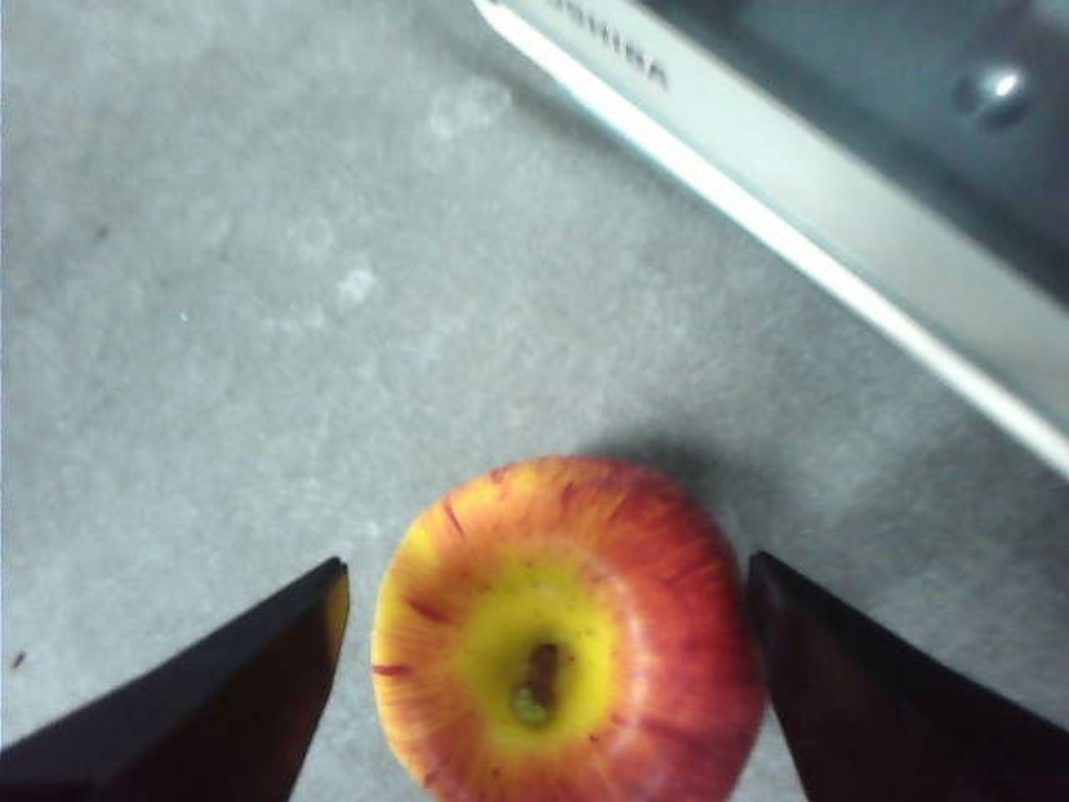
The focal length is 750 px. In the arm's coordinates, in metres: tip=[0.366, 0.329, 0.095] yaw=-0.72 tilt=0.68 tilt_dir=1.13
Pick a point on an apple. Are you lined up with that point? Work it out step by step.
Apple: pixel (565, 655)
Spot straight below the gripper: (553, 579)
Gap right in the image: about 0.001 m
Gap up in the image: about -0.012 m
Image right, in the arm's axes = (cos(yaw), sin(yaw)) = (cos(-0.72), sin(-0.72)) = (0.752, -0.659)
Image up, in the arm's axes = (-sin(yaw), cos(yaw)) = (0.659, 0.752)
Move = gap right * image right + gap up * image up = 0.001 * (0.752, -0.659) + (-0.012) * (0.659, 0.752) = (-0.007, -0.010) m
Goal = tip + move = (0.366, 0.329) + (-0.007, -0.010) = (0.359, 0.319) m
Distance to move = sqrt((-0.007)^2 + (-0.010)^2) = 0.012 m
Lined up (within 0.02 m)? 0.012 < 0.02, so yes
